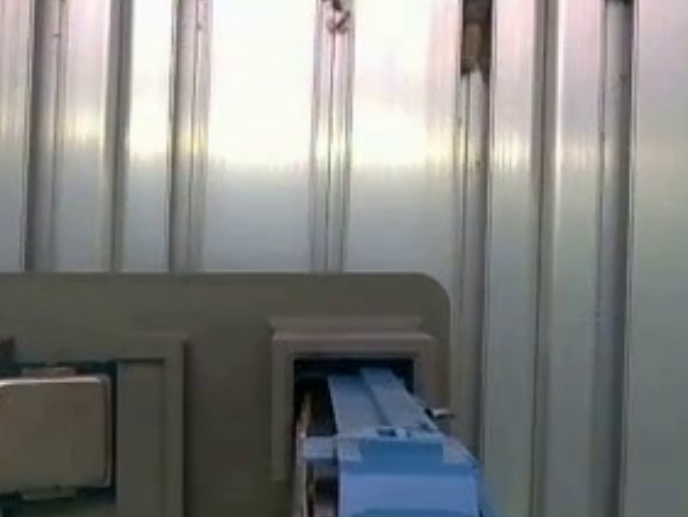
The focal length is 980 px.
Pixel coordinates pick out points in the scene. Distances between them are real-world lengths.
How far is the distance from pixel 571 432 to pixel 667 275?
5.2 centimetres

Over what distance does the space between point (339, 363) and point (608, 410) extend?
90mm

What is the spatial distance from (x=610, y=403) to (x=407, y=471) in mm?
164

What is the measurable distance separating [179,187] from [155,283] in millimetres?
30

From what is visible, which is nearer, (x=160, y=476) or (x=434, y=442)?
(x=434, y=442)

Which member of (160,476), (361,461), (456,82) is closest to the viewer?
(361,461)

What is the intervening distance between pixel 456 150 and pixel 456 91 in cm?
1.7

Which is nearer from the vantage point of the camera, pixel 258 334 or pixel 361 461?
pixel 361 461

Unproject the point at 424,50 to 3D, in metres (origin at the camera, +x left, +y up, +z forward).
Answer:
(-0.023, 0.059, 0.275)

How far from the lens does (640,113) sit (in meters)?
0.28

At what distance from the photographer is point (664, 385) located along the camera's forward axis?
277 mm

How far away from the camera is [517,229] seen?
27.6 centimetres

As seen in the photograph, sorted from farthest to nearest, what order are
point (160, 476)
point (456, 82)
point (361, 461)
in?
point (456, 82) > point (160, 476) > point (361, 461)

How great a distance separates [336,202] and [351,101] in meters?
0.03

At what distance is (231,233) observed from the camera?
10.68 inches

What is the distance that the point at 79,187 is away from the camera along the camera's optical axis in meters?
0.27

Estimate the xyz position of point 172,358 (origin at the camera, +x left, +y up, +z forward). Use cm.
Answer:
(4.5, -2.6, 25.4)

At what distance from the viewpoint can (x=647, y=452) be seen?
277 millimetres

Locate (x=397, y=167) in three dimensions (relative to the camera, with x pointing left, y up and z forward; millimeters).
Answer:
(-15, 25, 274)

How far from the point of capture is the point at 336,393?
8.02 inches

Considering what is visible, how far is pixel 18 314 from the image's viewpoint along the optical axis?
259 millimetres

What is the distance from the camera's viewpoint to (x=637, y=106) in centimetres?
27.7

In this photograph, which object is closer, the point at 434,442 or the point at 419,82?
the point at 434,442
